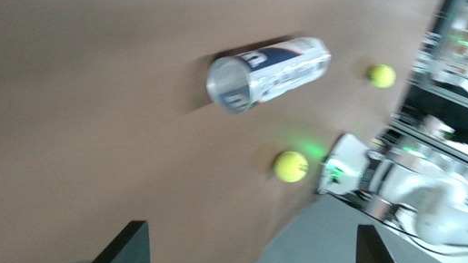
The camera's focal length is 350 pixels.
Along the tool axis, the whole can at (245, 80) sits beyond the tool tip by 28 cm.
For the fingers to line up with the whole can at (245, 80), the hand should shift 3 cm left.
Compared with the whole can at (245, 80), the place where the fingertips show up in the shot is lower.
